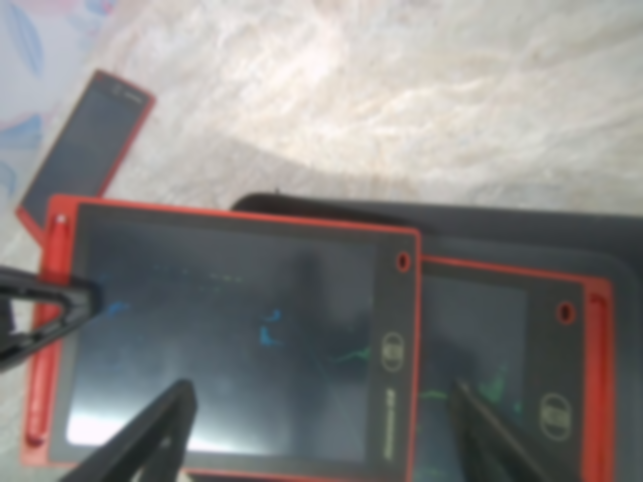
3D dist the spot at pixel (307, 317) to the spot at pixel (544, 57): 250 mm
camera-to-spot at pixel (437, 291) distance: 179 mm
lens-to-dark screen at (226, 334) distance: 159 mm
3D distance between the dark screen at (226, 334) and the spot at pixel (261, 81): 252 mm
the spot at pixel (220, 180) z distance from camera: 282 mm
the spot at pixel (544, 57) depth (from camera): 202 mm
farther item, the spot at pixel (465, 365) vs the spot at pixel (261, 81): The spot at pixel (261, 81)
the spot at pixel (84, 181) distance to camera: 355 mm
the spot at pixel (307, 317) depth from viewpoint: 160 mm
